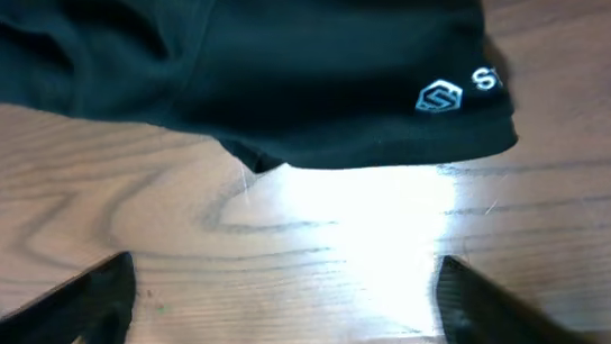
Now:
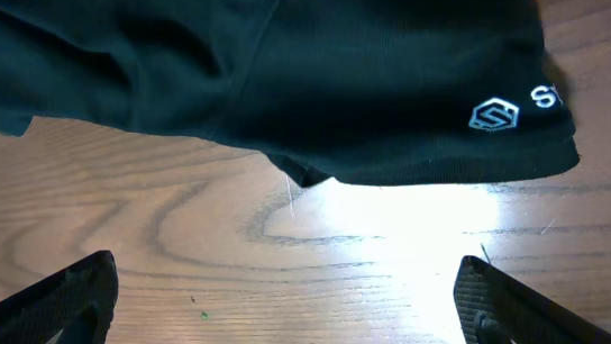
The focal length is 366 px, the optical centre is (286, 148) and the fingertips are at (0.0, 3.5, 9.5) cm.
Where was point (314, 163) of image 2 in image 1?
[266, 149]
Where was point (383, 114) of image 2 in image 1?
[334, 97]
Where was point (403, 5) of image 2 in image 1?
out of view
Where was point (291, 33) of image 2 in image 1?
[238, 15]
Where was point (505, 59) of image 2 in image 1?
[449, 40]
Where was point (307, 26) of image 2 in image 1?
[252, 7]
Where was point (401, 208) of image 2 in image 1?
[355, 192]
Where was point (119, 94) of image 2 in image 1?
[61, 78]
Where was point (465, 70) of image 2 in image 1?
[412, 52]
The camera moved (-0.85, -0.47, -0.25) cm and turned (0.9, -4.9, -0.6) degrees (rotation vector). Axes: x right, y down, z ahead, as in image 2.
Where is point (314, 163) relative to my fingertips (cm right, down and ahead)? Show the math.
Match in image 1: (266, 149)
Lens distortion: small
Without the rotation = (266, 149) rotated by (-0.9, 4.9, 0.6) degrees = (297, 155)
Parallax in x = 297 - 314 = -17 px
Pixels from centre = 297 - 286 = 11 px
Depth = (focal length × move right - pixels from centre × move ahead) / parallax = (366 × (-0.85) - 11 × (-0.25)) / (-17) = (-311.1 - (-2.75)) / (-17) = -308.35 / (-17) = 18.1 cm
Right of the camera = (x - centre x) × depth / focal length = (314 - 286) × 18.1 / 366 = 1.4 cm
Down from the camera = (y - centre y) × depth / focal length = (163 - 148) × 18.1 / 366 = 0.7 cm
From the fingertips = (right, down, depth) - fingertips = (1.4, 0.7, 18.1) - (0.0, 3.5, 9.5) = (1.4, -2.8, 8.6) cm
Between the fingers? no
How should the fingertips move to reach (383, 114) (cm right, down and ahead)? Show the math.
Match in image 1: (334, 97)
Lens distortion: small
Without the rotation = (334, 97) rotated by (-0.9, 4.9, 0.6) degrees = (367, 103)
Parallax in x = 367 - 383 = -16 px
Pixels from centre = 367 - 286 = 81 px
Depth = (focal length × move right - pixels from centre × move ahead) / parallax = (366 × (-0.85) - 81 × (-0.25)) / (-16) = (-311.1 - (-20.25)) / (-16) = -290.85 / (-16) = 18.2 cm
Right of the camera = (x - centre x) × depth / focal length = (383 - 286) × 18.2 / 366 = 4.8 cm
Down from the camera = (y - centre y) × depth / focal length = (114 - 148) × 18.2 / 366 = -1.7 cm
From the fingertips = (right, down, depth) - fingertips = (4.8, -1.7, 18.2) - (0.0, 3.5, 9.5) = (4.8, -5.2, 8.7) cm
Between the fingers? no
